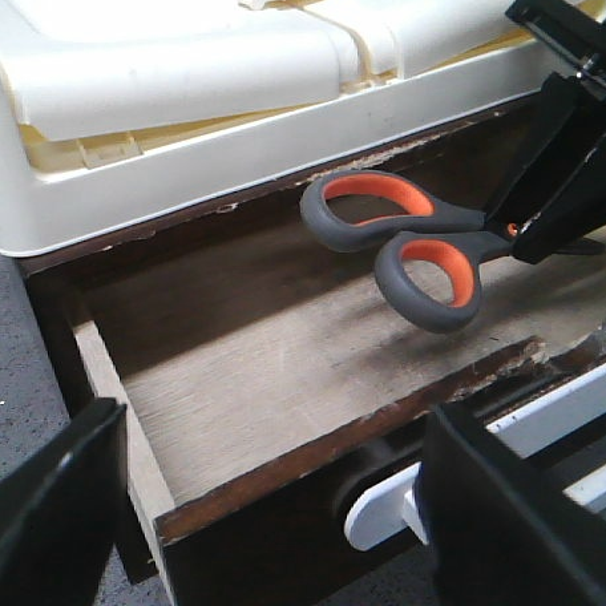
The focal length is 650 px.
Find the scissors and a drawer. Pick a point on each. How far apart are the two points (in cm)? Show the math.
Scissors: at (451, 237), depth: about 26.4 cm
Drawer: at (277, 387), depth: about 29.9 cm
Offset in the image plane: about 9.7 cm
Depth offset = 29.9 - 26.4 = 3.5 cm
Straight-line distance = sqrt(offset in the image plane^2 + depth offset^2) = sqrt(9.7^2 + 3.5^2) = 10.3 cm
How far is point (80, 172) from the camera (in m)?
0.241
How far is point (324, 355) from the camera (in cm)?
31.3
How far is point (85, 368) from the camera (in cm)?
25.6
